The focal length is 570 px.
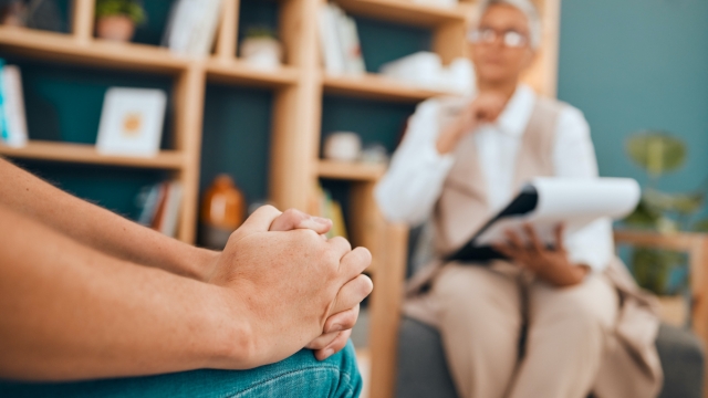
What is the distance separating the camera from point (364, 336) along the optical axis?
8.07ft

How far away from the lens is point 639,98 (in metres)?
3.31

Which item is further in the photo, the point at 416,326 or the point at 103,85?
the point at 103,85

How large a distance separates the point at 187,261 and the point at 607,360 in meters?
1.06

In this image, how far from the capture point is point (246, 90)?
2604 millimetres

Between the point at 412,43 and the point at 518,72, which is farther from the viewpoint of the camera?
the point at 412,43

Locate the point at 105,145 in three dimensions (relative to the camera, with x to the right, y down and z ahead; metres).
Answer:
(-0.98, -0.21, 2.23)

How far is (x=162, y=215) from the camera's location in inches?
86.7

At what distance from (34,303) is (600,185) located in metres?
1.13

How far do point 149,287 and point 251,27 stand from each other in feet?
7.52

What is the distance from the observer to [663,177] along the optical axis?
3.31 meters

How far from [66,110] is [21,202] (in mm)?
1993

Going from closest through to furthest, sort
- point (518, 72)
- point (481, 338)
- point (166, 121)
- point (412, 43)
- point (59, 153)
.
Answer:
point (481, 338) → point (518, 72) → point (59, 153) → point (166, 121) → point (412, 43)

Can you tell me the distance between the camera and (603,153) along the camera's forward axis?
3.22 metres

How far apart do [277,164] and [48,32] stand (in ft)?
3.37

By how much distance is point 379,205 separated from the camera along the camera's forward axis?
1.63m

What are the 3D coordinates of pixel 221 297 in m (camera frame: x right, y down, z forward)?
(-0.11, 0.08, 0.47)

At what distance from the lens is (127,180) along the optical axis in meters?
2.42

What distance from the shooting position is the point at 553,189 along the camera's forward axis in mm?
1113

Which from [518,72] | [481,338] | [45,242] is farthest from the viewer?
[518,72]

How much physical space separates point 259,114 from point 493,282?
5.26ft

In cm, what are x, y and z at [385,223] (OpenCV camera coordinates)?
(8, 6, 141)
